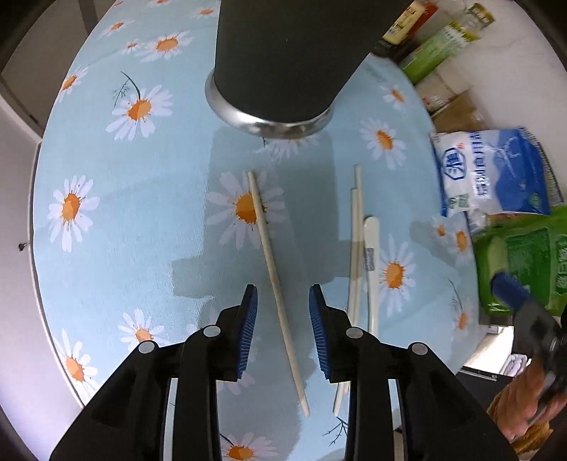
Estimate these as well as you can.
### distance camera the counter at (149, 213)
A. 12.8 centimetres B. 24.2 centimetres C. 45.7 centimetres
A

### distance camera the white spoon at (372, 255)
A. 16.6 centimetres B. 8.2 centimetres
A

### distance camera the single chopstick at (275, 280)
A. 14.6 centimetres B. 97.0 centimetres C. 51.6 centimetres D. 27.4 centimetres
A

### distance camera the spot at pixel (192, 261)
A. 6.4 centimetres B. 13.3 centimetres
B

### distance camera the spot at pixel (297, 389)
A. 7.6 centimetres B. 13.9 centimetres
B

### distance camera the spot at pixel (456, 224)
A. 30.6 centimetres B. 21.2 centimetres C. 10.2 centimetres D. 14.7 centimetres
B

